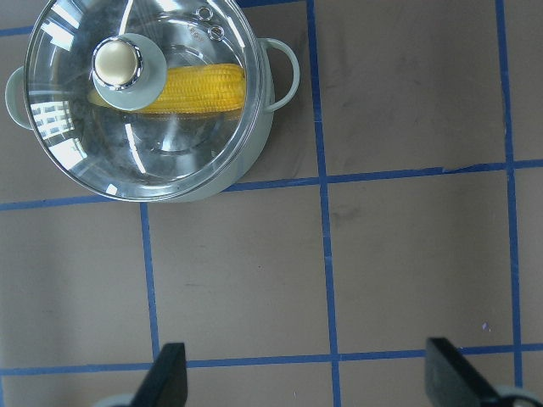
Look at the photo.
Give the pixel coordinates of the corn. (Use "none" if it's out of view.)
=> (x=209, y=87)
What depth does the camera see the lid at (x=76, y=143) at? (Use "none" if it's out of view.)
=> About 41.8cm.
